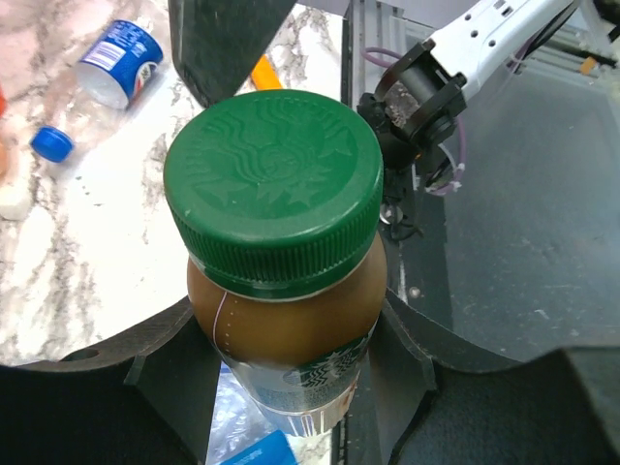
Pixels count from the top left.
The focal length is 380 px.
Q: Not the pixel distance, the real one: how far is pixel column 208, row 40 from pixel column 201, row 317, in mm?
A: 60 mm
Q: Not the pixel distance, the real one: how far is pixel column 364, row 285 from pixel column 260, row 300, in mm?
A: 26 mm
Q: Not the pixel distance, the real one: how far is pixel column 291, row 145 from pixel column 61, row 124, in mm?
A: 432 mm
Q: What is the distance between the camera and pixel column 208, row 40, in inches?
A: 2.9 in
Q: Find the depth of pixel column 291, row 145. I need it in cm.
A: 6.9 cm
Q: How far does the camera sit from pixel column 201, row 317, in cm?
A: 9.1 cm
